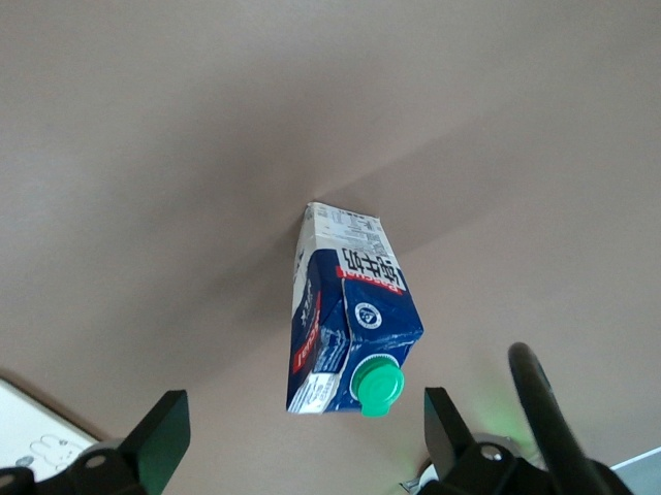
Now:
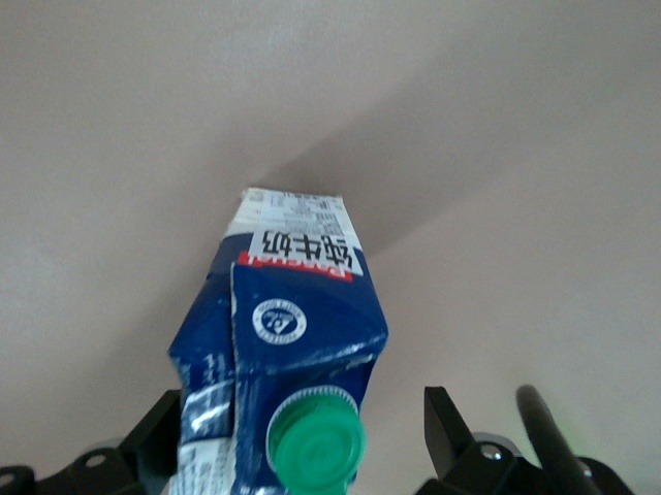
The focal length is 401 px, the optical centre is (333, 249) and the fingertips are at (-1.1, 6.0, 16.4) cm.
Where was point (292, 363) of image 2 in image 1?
[375, 340]
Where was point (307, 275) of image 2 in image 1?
[377, 288]
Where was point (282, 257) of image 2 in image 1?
[360, 273]
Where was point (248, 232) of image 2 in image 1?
[332, 248]
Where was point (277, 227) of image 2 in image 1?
[345, 244]
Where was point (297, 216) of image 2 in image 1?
[354, 234]
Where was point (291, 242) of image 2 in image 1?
[361, 261]
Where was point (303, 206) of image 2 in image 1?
[355, 225]
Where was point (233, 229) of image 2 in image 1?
[319, 243]
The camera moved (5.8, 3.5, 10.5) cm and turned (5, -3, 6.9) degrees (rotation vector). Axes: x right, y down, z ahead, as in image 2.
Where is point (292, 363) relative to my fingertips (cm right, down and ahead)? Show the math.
Same point in image 1: (375, 340)
Lens distortion: small
With the camera's turn undone = (375, 340) rotated by (-5, 3, -6.9) degrees = (411, 371)
Shift in x = 411 − 292 = 119 px
Pixels from centre = 411 − 333 = 78 px
Depth = (focal length × move right − pixels from centre × move ahead) / shift = (401 × 5.8 − 78 × 10.5) / 119 = (2325.8 − 819) / 119 = 1506.8 / 119 = 12.7 cm
Right of the camera = (x − centre x) × depth / focal length = (292 − 333) × 12.7 / 401 = -1.3 cm
Down from the camera = (y − centre y) × depth / focal length = (363 − 249) × 12.7 / 401 = 3.6 cm
From the fingertips = (right, down, depth) − fingertips = (-1.3, 3.6, 12.7) − (-1.1, 6.0, 16.4) = (-0.2, -2.4, -3.7) cm
Between the fingers? no
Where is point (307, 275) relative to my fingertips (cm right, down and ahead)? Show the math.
Same point in image 1: (377, 288)
Lens distortion: small
With the camera's turn undone = (377, 288) rotated by (-5, 3, -6.9) degrees = (406, 317)
Shift in x = 406 − 307 = 99 px
Pixels from centre = 406 − 333 = 73 px
Depth = (focal length × move right − pixels from centre × move ahead) / shift = (401 × 5.8 − 73 × 10.5) / 99 = (2325.8 − 766.5) / 99 = 1559.3 / 99 = 15.8 cm
Right of the camera = (x − centre x) × depth / focal length = (307 − 333) × 15.8 / 401 = -1.0 cm
Down from the camera = (y − centre y) × depth / focal length = (275 − 249) × 15.8 / 401 = 1.0 cm
From the fingertips = (right, down, depth) − fingertips = (-1.0, 1.0, 15.8) − (-1.1, 6.0, 16.4) = (0.1, -5.0, -0.6) cm
Between the fingers? no
